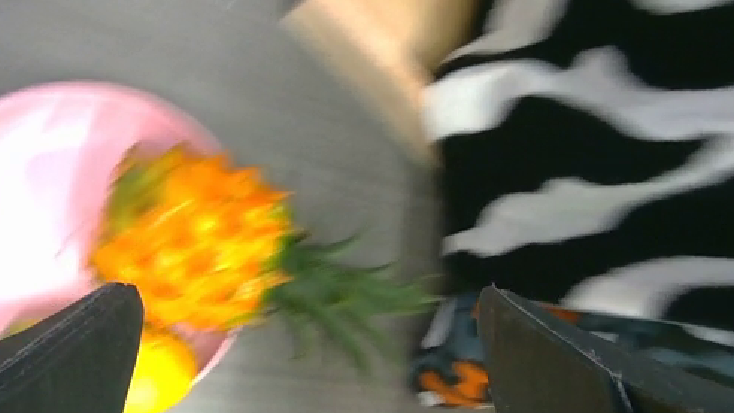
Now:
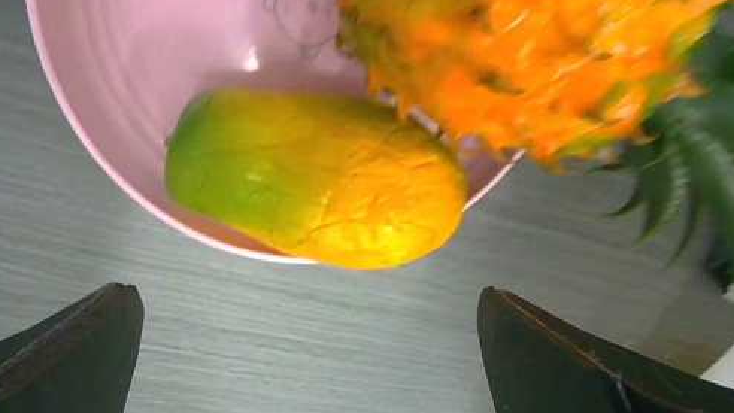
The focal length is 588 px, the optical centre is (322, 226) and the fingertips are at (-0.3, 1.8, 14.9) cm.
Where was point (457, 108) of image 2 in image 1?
[160, 309]
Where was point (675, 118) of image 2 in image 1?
[287, 294]
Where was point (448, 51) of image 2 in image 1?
[140, 280]
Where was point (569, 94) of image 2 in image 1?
[211, 292]
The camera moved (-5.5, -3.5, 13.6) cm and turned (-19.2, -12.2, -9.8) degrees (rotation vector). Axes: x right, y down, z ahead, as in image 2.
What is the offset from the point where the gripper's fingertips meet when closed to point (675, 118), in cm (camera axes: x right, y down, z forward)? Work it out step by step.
Match in image 1: (287, 294)
Lens distortion: small
Without the rotation = (287, 294) rotated by (19.2, 12.2, 9.8) degrees = (420, 98)
Parallax in x = 420 - 675 = -255 px
Pixels from centre = 420 - 322 = 98 px
Depth = (focal length · move right - pixels from centre · move ahead) / parallax = (588 · (-5.5) - 98 · 13.6) / (-255) = (-3234 - 1332.8) / (-255) = -4566.8 / (-255) = 17.9 cm
Right of the camera ≈ 10.9 cm
Down from the camera ≈ -3.3 cm
Offset = (right, down, depth) - fingertips = (10.9, -3.3, 17.9) - (-0.3, 1.8, 14.9) = (11.2, -5.1, 3.0) cm
Would closing now pinch that exact spot? no
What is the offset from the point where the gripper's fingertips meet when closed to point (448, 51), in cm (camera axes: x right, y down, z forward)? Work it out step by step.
Match in image 1: (140, 280)
Lens distortion: small
Without the rotation = (140, 280) rotated by (19.2, 12.2, 9.8) degrees = (278, 61)
Parallax in x = 278 - 448 = -170 px
Pixels from centre = 278 - 322 = -44 px
Depth = (focal length · move right - pixels from centre · move ahead) / parallax = (588 · (-5.5) - (-44) · 13.6) / (-170) = (-3234 - (-598.4)) / (-170) = -2635.6 / (-170) = 15.5 cm
Right of the camera = (x - centre x) · depth / focal length = (448 - 322) · 15.5 / 588 = 3.3 cm
Down from the camera = (y - centre y) · depth / focal length = (51 - 226) · 15.5 / 588 = -4.6 cm
Offset = (right, down, depth) - fingertips = (3.3, -4.6, 15.5) - (-0.3, 1.8, 14.9) = (3.6, -6.4, 0.6) cm
Would closing now pinch that exact spot? no
